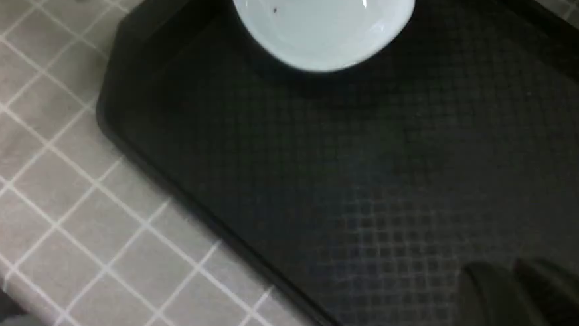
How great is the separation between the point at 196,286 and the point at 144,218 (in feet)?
0.198

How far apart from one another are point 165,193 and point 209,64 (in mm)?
107

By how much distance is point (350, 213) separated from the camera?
1.390 ft

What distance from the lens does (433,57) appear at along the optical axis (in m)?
0.467

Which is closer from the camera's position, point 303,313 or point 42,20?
point 303,313

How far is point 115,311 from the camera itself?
39.9cm

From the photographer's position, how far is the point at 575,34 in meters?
0.464

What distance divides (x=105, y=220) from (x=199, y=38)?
157 mm

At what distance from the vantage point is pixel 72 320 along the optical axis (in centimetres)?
39.7

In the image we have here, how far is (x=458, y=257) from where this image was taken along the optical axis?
414 mm

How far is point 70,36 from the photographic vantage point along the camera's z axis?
0.469 metres

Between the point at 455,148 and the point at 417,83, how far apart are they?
0.191 feet

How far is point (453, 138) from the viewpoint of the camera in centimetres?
44.4

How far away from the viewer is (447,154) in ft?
1.444

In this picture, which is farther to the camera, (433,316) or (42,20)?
(42,20)

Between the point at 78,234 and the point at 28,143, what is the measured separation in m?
0.081

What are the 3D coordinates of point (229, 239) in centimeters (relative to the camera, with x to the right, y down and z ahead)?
(-4.1, 5.2, 41.0)

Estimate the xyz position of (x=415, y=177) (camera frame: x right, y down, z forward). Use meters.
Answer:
(0.090, 0.010, 0.434)

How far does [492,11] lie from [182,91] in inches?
9.98

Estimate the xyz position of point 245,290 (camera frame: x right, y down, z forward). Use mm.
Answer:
(-30, 85, 405)
